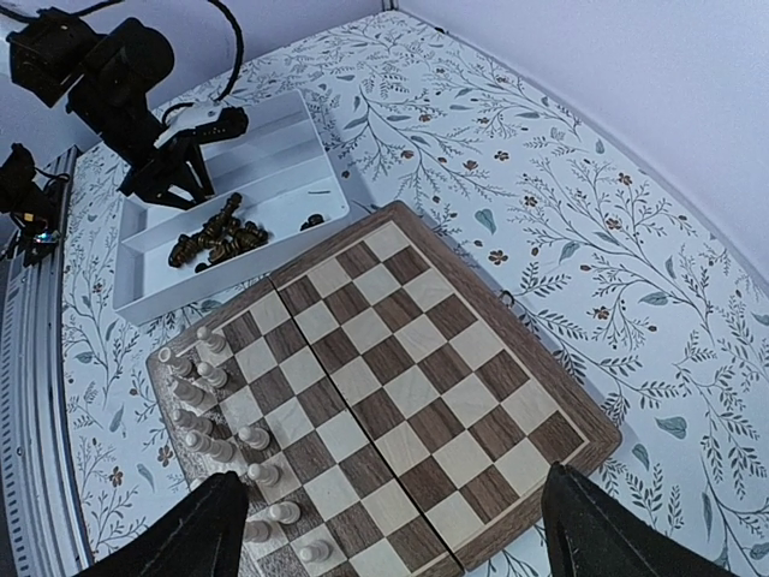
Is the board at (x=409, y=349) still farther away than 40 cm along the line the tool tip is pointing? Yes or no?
no
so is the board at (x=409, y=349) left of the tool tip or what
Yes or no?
no
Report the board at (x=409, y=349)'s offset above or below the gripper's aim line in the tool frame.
down: 8.5 cm
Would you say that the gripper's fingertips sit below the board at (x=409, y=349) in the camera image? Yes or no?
yes
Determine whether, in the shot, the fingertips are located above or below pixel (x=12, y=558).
above
